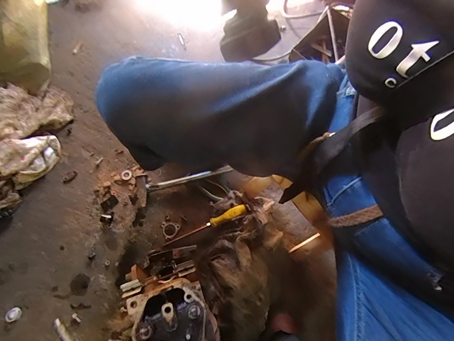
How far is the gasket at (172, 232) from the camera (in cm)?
69.4
